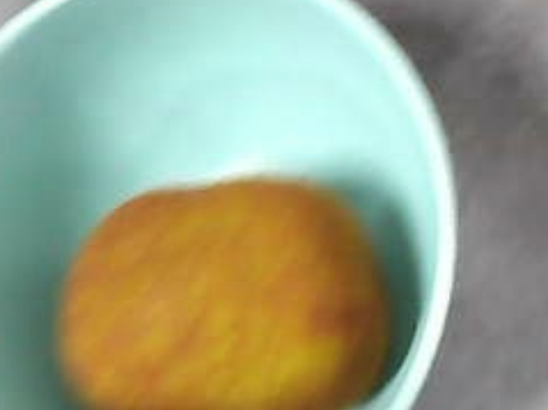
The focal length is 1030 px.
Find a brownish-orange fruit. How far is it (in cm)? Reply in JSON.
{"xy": [223, 308], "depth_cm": 20.5}
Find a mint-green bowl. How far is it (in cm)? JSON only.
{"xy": [184, 67], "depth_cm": 23.9}
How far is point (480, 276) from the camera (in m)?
0.236
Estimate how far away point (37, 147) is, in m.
0.241
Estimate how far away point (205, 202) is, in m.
0.218
